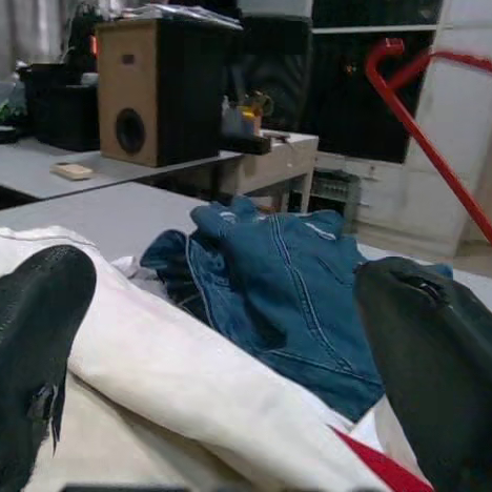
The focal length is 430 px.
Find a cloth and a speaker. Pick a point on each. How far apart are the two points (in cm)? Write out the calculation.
Cloth: at (147, 360), depth: about 23.8 cm
Speaker: at (159, 65), depth: about 96.4 cm
Offset across the image: about 47.1 cm
Depth offset = 96.4 - 23.8 = 72.6 cm
Total distance = sqrt(offset across the image^2 + depth offset^2) = sqrt(47.1^2 + 72.6^2) = 86.5 cm
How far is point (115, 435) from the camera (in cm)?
19.6
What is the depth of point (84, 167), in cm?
95.0
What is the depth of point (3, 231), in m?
0.314
